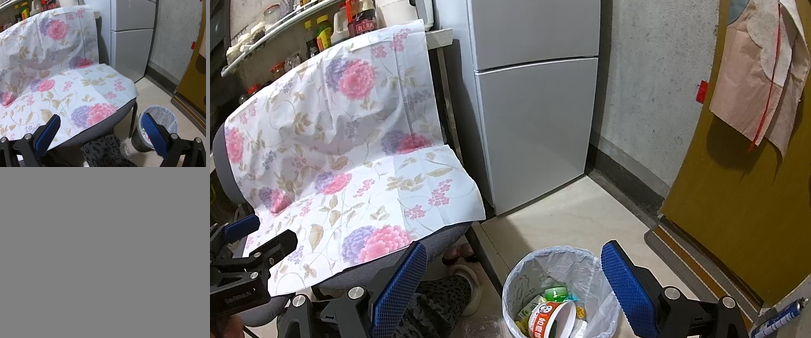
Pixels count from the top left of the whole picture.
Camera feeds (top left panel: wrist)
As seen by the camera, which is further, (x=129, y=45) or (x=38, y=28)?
(x=129, y=45)

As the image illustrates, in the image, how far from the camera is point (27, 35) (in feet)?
1.115

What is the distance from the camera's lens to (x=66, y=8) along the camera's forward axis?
15.82 inches

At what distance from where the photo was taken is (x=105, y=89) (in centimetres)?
41.0

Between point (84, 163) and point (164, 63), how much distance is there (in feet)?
3.922

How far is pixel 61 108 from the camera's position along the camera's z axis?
1.126 ft

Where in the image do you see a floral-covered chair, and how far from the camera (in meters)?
(48, 81), 0.477 meters

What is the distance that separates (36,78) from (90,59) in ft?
1.082

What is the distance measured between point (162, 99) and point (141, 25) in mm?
757

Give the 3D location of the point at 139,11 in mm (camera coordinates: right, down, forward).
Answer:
(264, -526, 564)

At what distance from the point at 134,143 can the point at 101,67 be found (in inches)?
22.02

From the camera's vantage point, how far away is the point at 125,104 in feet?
1.148

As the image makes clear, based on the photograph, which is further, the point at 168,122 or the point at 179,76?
the point at 179,76

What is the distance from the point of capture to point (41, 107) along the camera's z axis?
339 mm

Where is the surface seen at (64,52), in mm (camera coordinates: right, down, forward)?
(-201, -161, 483)

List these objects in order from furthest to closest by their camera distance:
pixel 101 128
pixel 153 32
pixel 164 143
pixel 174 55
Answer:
1. pixel 153 32
2. pixel 174 55
3. pixel 101 128
4. pixel 164 143

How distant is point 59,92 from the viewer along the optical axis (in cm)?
41.2

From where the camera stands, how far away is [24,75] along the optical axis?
39.6cm
